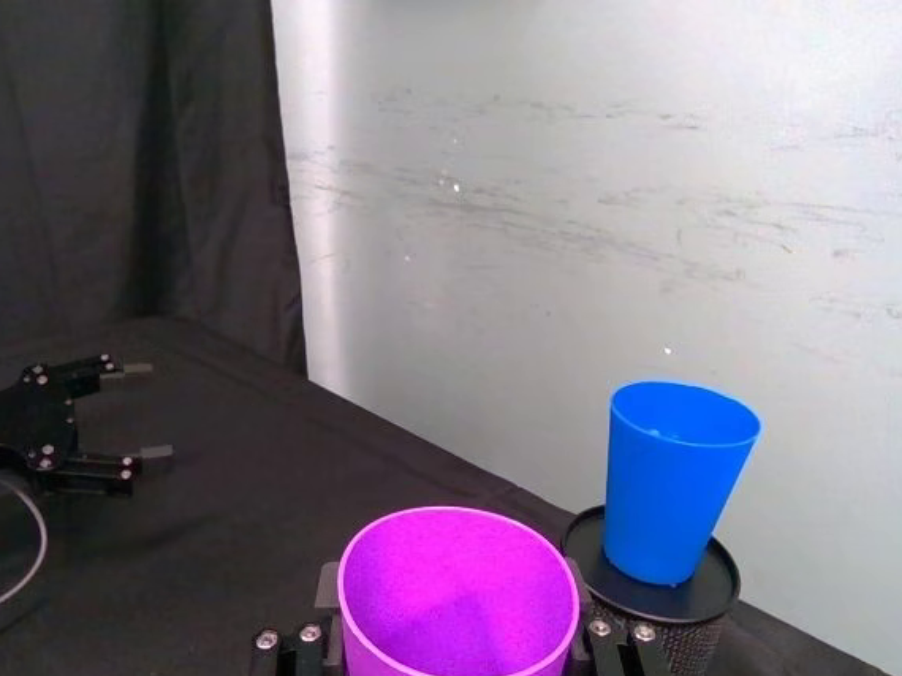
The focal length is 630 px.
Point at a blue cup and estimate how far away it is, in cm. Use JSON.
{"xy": [665, 483], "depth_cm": 26.3}
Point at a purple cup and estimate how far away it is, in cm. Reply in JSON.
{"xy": [458, 597], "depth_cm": 16.3}
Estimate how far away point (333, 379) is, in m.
1.15
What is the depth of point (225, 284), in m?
0.95
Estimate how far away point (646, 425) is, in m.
0.31
